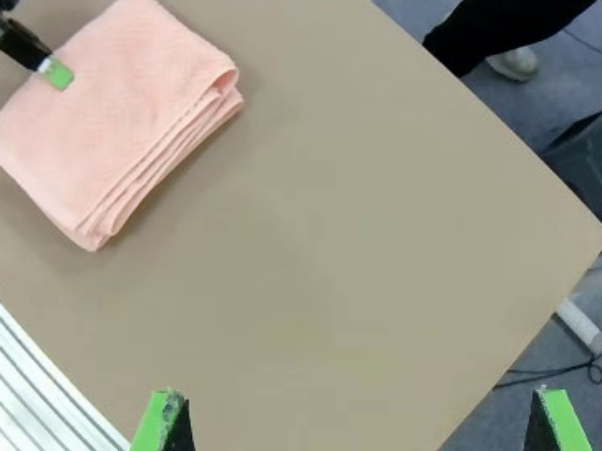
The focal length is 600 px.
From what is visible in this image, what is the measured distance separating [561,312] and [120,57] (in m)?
1.431

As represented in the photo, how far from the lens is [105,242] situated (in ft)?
2.235

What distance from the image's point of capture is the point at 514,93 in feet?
5.763

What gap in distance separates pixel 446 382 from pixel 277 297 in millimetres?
223

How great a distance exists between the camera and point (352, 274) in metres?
0.692

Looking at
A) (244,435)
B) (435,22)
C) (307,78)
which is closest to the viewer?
(244,435)

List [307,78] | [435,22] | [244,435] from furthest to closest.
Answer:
[435,22], [307,78], [244,435]

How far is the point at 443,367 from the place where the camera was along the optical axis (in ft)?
2.230

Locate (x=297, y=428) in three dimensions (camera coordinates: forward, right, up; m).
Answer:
(0.661, -0.005, -0.232)

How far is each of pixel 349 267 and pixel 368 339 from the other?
8.6 cm

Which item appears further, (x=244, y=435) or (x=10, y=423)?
(x=10, y=423)

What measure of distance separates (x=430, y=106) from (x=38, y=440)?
27.90 inches

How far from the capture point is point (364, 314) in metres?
0.685

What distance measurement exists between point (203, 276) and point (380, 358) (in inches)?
8.90

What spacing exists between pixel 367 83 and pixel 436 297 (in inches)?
10.89

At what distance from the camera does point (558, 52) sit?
1.785m

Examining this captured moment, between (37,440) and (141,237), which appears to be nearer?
(141,237)

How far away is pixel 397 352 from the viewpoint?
0.680 metres

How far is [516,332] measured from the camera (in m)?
0.690

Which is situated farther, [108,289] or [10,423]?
[10,423]

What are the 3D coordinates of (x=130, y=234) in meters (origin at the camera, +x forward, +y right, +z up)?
(0.686, -0.201, -0.010)

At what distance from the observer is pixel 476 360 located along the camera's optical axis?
0.683m

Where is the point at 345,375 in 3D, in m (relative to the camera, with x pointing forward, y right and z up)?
(0.673, 0.051, -0.172)
